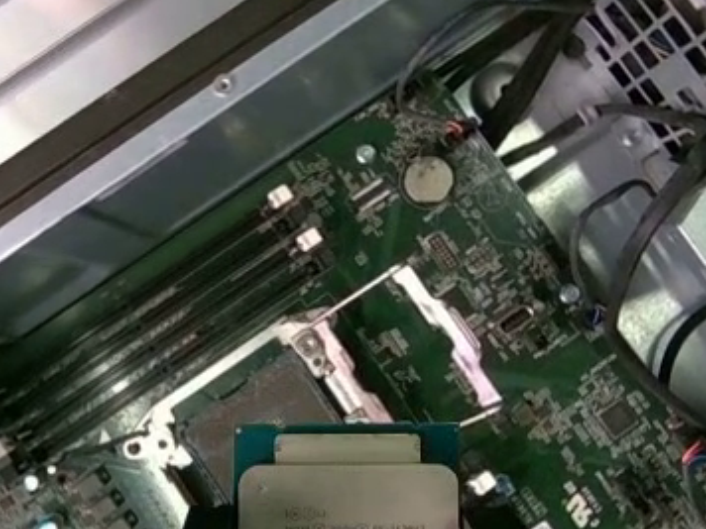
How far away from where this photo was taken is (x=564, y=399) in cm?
32.5

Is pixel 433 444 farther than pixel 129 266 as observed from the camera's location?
No

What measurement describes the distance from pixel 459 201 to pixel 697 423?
0.416ft

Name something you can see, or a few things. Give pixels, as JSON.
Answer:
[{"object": "cpu cover", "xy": [463, 345]}]

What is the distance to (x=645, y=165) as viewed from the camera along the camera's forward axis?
343 mm

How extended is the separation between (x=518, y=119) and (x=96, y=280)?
0.627 feet

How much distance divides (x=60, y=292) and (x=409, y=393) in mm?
147

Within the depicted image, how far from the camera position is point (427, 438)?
157 mm

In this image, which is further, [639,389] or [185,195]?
[639,389]

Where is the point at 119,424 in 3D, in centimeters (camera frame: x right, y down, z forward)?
(-9.5, 6.5, 31.7)

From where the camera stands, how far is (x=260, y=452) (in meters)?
0.15

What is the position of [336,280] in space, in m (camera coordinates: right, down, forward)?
(-0.007, 0.006, 0.323)

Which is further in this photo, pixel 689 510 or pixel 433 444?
pixel 689 510

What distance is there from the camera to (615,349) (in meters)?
0.32

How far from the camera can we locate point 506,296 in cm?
32.6

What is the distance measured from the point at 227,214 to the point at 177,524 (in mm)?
126

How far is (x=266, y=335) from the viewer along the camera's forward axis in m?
0.32

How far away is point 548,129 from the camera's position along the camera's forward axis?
1.139ft
